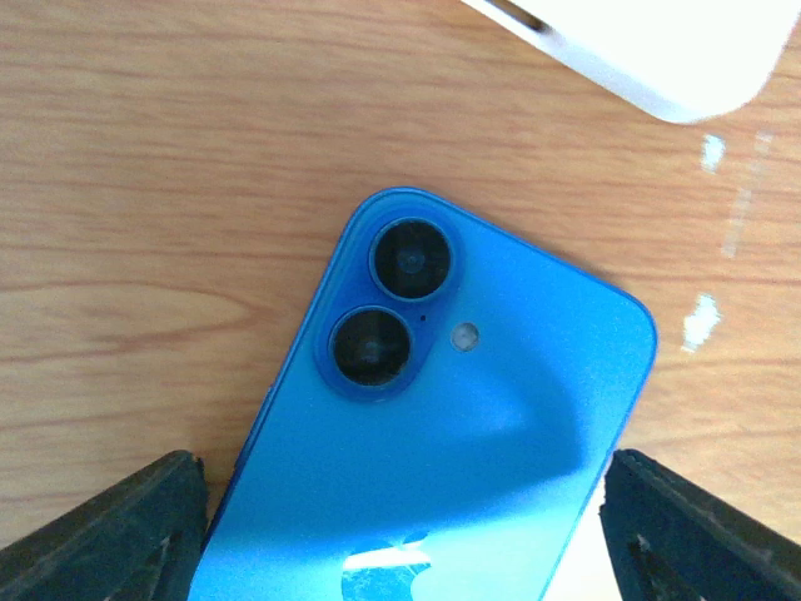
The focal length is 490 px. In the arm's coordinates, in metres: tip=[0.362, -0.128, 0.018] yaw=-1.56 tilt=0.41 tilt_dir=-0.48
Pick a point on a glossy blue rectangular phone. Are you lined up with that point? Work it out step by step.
Glossy blue rectangular phone: at (451, 438)
Where the gripper would land: (400, 474)
Gap right in the picture ≈ 0.010 m
Gap up in the picture ≈ 0.007 m
Picture right, in the arm's axes = (cos(yaw), sin(yaw)) = (cos(-1.56), sin(-1.56)) = (0.011, -1.000)
Picture up, in the arm's axes = (-sin(yaw), cos(yaw)) = (1.000, 0.011)
Move = gap right × picture right + gap up × picture up = 0.010 × (0.011, -1.000) + 0.007 × (1.000, 0.011) = (0.007, -0.010) m
Target = tip + move = (0.362, -0.128) + (0.007, -0.010) = (0.369, -0.138) m
Distance to move = √(0.007² + (-0.010)²) = 0.012 m
Lined up (within 0.02 m)? 0.012 < 0.02, so yes
